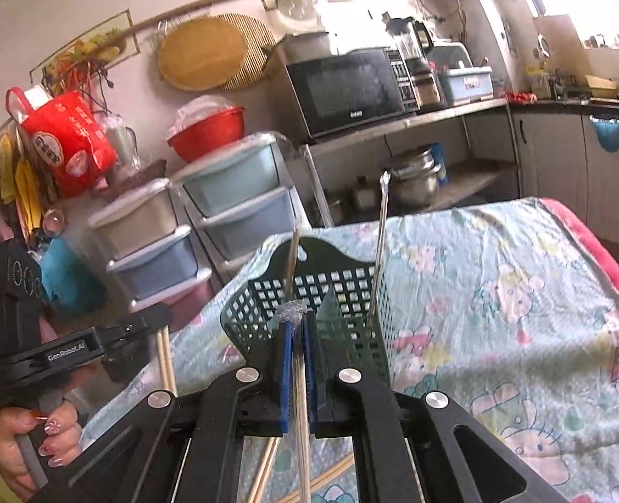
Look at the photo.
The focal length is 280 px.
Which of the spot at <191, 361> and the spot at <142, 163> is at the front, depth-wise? the spot at <191, 361>
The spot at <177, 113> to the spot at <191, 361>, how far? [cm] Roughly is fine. approx. 79cm
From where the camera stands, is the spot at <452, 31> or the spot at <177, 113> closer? the spot at <177, 113>
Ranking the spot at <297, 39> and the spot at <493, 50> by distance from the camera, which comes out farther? the spot at <493, 50>
